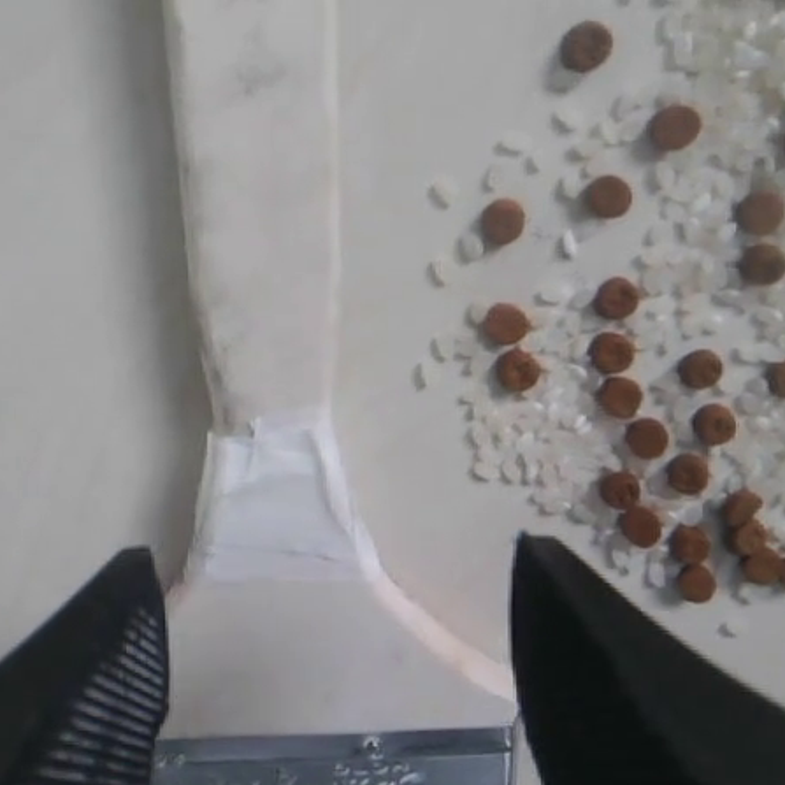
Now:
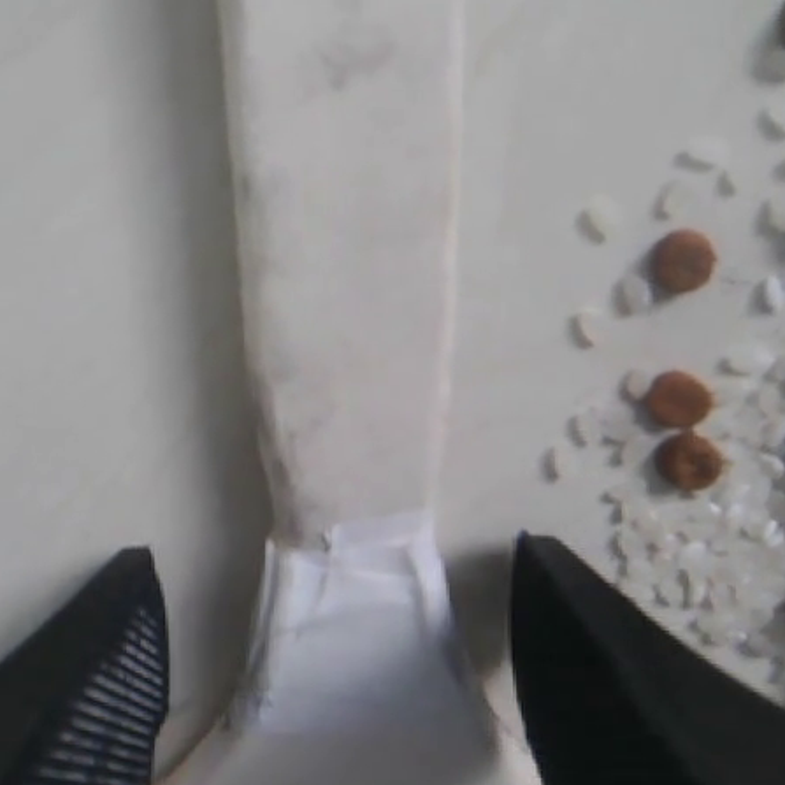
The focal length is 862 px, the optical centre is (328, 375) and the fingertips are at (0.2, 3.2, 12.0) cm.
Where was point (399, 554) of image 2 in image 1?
[305, 437]
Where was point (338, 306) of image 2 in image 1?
[254, 252]
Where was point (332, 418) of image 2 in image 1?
[253, 335]
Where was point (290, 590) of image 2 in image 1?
[226, 466]
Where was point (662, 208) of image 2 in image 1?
[487, 183]
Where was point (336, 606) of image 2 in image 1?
[260, 476]
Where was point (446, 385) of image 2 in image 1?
[335, 308]
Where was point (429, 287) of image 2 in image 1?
[318, 237]
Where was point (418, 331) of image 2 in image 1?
[312, 269]
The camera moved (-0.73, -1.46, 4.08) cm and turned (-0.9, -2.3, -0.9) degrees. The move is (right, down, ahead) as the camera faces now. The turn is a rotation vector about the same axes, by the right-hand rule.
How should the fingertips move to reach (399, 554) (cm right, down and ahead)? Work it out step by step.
Match in image 1: (305, 437)
Lens distortion: small
With the camera's turn undone = (305, 437) rotated by (0.9, 2.3, 0.9) degrees = (339, 423)
Shift in y = 423 - 554 = -131 px
Pixels from centre = 423 - 375 = 48 px
Depth = (focal length * move down - pixels from centre * move ahead) / shift = (862 * (-1.46) - 48 * 4.08) / (-131) = (-1258.52 - 195.84) / (-131) = -1454.36 / (-131) = 11.1 cm
Right of the camera = (x - centre x) * depth / focal length = (399 - 328) * 11.1 / 862 = 0.9 cm
Down from the camera = (y - centre y) * depth / focal length = (554 - 375) * 11.1 / 862 = 2.3 cm
From the fingertips = (right, down, depth) - fingertips = (0.9, 2.3, 11.1) - (0.2, 3.2, 12.0) = (0.7, -0.9, -0.9) cm
Between the fingers? maybe
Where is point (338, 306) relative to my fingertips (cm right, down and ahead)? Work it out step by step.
Match in image 1: (254, 252)
Lens distortion: small
With the camera's turn undone = (254, 252) rotated by (0.9, 2.3, 0.9) degrees = (291, 238)
Shift in y = 238 - 306 = -68 px
Pixels from centre = 238 - 375 = -137 px
Depth = (focal length * move down - pixels from centre * move ahead) / shift = (862 * (-1.46) - (-137) * 4.08) / (-68) = (-1258.52 - (-558.96)) / (-68) = -699.56 / (-68) = 10.3 cm
Right of the camera = (x - centre x) * depth / focal length = (338 - 328) * 10.3 / 862 = 0.1 cm
Down from the camera = (y - centre y) * depth / focal length = (306 - 375) * 10.3 / 862 = -0.8 cm
From the fingertips = (right, down, depth) - fingertips = (0.1, -0.8, 10.3) - (0.2, 3.2, 12.0) = (-0.1, -4.0, -1.7) cm
Between the fingers? no
